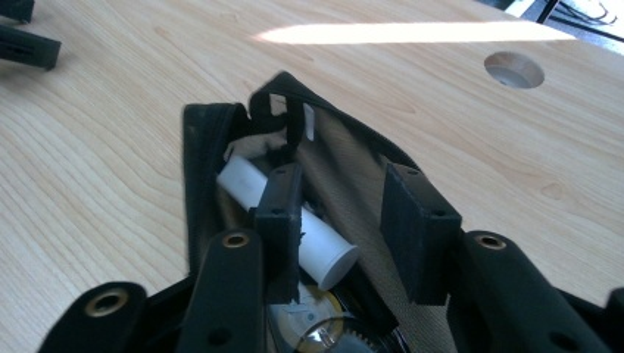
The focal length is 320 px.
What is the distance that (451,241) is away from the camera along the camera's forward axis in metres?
0.07

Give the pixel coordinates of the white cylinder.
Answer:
(309, 246)

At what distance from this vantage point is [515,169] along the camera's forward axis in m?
0.22

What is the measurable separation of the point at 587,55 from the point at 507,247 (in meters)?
0.33

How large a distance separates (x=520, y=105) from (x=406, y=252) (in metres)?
0.23

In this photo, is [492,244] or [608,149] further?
[608,149]

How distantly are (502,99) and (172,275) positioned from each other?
0.27 metres

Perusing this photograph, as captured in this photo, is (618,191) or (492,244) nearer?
(492,244)

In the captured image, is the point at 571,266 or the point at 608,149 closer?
the point at 571,266

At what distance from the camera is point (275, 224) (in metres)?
0.07

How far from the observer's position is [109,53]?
0.908 ft

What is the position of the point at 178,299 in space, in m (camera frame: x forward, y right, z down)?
(0.063, -0.026, 0.025)

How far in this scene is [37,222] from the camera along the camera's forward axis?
188 millimetres

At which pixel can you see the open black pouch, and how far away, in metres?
(209, 147), 0.131 metres

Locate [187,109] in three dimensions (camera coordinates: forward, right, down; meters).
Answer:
(0.156, -0.060, -0.032)

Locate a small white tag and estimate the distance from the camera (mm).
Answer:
(309, 124), 179 mm

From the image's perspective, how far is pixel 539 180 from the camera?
0.21 m

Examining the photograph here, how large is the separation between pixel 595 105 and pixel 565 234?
0.13 metres

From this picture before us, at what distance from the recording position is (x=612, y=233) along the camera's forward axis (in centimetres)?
19.2

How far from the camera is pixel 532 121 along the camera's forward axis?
0.794 ft
